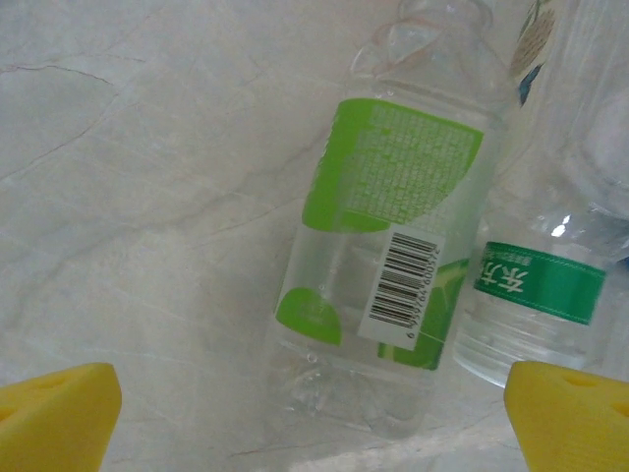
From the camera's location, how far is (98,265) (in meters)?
0.17

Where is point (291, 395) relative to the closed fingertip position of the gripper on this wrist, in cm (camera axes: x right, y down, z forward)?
(-0.6, 1.2, 2.2)

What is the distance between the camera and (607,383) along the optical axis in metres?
0.08

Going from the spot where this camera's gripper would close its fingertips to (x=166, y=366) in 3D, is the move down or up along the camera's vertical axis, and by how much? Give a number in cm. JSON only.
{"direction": "down", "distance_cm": 2.1}

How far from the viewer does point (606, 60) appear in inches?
4.60

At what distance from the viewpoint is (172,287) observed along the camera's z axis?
167 mm

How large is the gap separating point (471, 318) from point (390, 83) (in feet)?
0.29

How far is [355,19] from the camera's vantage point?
16.8cm

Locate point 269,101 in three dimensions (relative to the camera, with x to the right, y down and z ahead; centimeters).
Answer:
(-1.7, -5.9, 16.7)

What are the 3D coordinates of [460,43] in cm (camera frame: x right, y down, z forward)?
(4.8, -6.1, 12.1)

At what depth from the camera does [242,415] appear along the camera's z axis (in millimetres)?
168

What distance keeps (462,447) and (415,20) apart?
6.85 inches

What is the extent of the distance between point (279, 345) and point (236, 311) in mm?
58

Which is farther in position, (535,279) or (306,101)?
(306,101)

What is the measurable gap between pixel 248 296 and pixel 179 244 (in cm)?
3.7

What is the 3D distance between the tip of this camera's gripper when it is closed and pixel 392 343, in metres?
0.03

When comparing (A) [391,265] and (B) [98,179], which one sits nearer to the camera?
(A) [391,265]

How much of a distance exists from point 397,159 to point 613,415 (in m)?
0.07

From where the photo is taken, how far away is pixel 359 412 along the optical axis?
0.378 feet

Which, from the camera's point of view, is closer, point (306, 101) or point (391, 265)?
point (391, 265)

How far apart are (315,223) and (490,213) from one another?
0.226 feet

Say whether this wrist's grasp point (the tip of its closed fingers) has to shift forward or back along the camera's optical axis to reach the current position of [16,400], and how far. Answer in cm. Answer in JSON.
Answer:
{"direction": "back", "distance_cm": 2.2}

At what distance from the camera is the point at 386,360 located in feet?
0.37

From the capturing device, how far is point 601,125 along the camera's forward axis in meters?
0.12

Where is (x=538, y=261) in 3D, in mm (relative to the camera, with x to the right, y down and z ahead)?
(75, 8, 125)
